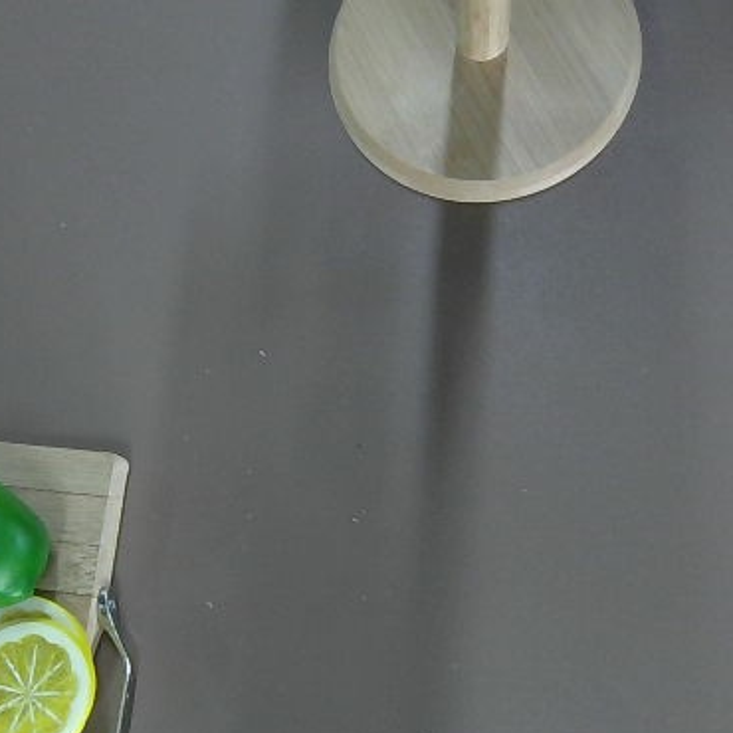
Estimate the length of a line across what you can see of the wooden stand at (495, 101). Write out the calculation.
Actual span ~ 14.1 cm
Edge pixels: (335, 101), (630, 101)
Apparent span = 630 - 335 = 295 px
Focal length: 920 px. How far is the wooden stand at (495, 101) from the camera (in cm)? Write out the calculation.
Depth = focal length * actual span / apparent span = 920 * 14.1 / 295 = 44.0 cm
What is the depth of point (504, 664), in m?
0.40
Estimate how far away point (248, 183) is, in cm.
45.2
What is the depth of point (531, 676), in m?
0.40
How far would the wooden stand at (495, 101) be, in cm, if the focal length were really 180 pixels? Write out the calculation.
Depth = focal length * actual span / apparent span = 180 * 14.1 / 295 = 8.6 cm
